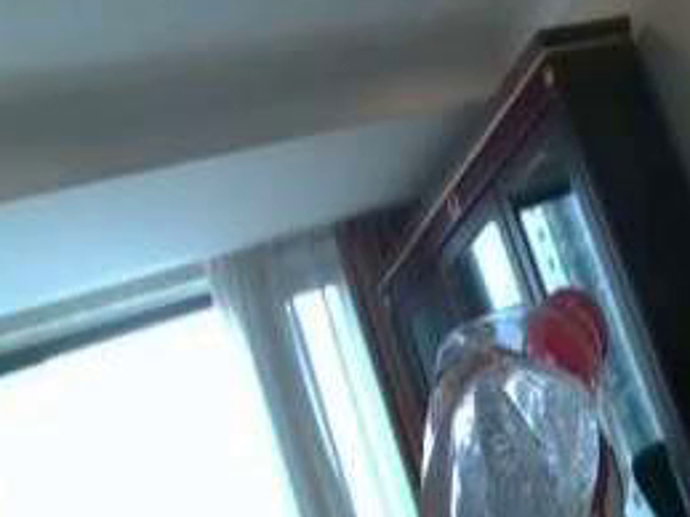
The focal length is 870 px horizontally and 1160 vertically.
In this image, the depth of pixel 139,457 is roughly 3.924 meters.
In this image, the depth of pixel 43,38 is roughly 2.672 meters.
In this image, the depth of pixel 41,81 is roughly 2.820 meters.
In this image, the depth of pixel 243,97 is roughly 3.179 meters.
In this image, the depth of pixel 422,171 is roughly 4.021 meters.
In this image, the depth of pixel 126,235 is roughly 3.296 meters.
